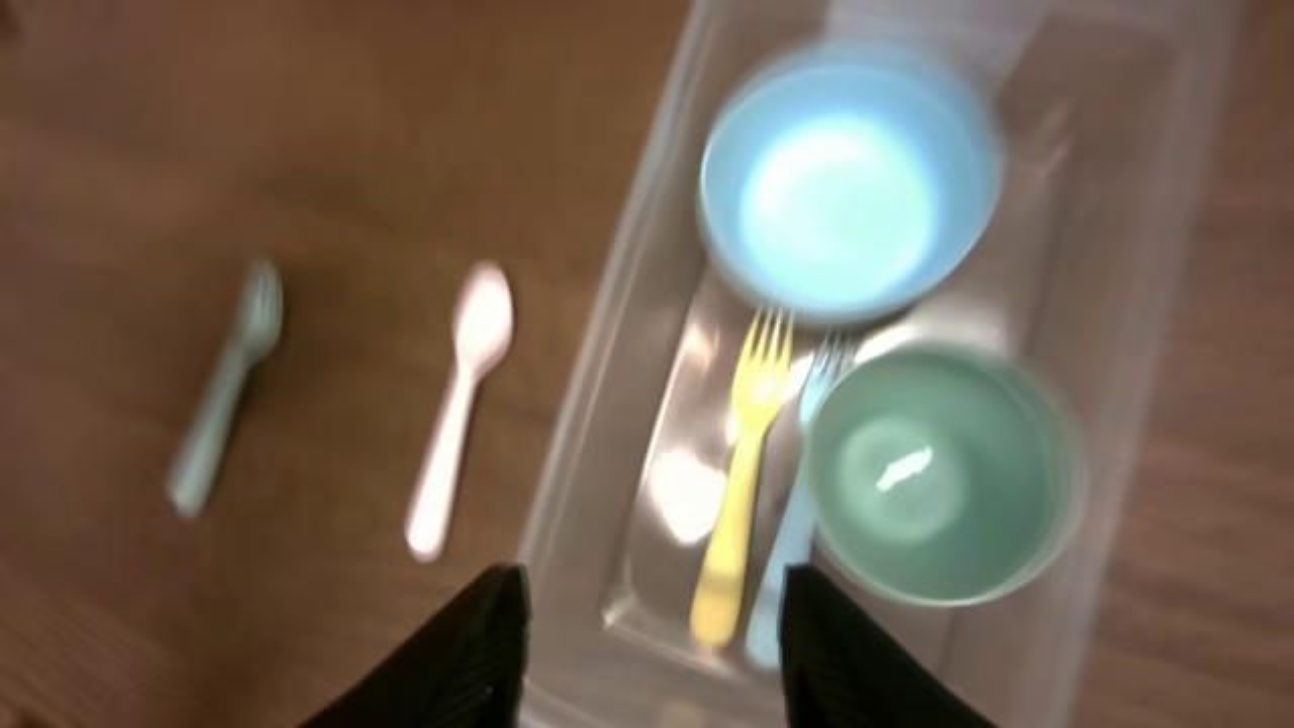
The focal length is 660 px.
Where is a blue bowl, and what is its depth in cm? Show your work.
Location: (850, 183)
Edges: (850, 41), (850, 324)
Apparent size = 324 - 41 = 283 px
True size: about 13.0 cm
Depth = focal length * true size / apparent size = 660 * 13.0 / 283 = 30.3 cm
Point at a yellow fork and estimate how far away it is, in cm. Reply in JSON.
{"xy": [738, 472], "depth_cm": 33.3}
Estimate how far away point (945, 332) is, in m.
0.325
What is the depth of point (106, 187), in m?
0.476
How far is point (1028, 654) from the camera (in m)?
0.292
